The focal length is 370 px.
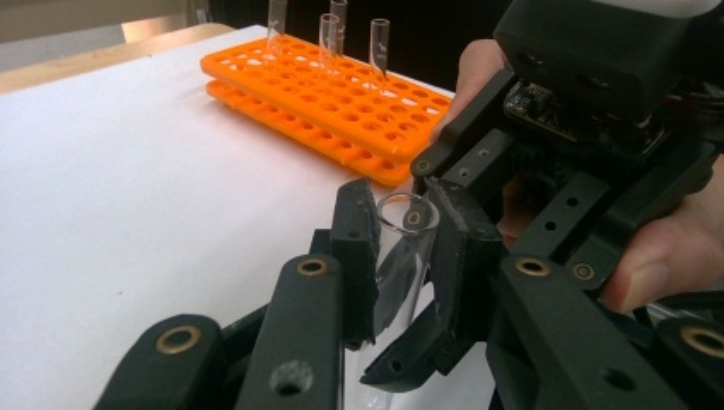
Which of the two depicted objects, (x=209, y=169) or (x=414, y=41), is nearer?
(x=209, y=169)

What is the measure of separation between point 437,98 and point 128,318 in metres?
0.308

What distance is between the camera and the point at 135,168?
30.2cm

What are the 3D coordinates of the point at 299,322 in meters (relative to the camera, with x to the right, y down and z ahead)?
(-0.010, 0.019, 0.058)

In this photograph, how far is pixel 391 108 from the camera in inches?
13.30

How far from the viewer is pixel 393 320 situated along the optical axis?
3.80 inches

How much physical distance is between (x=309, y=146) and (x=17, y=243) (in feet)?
0.709

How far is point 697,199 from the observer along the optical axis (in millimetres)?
122

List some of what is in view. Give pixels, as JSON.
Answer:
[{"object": "clear glass tube", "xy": [402, 257]}]

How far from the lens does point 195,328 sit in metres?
0.060

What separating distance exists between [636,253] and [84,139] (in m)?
0.394

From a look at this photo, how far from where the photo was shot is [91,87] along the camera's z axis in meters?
0.388

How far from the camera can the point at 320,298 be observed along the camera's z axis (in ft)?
0.212

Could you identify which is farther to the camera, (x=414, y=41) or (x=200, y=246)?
(x=414, y=41)

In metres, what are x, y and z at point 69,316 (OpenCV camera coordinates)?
(-0.161, 0.062, 0.203)

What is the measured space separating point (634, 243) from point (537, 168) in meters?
0.040

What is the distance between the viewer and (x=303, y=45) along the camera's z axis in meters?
0.425

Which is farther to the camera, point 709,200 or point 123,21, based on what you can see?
point 123,21
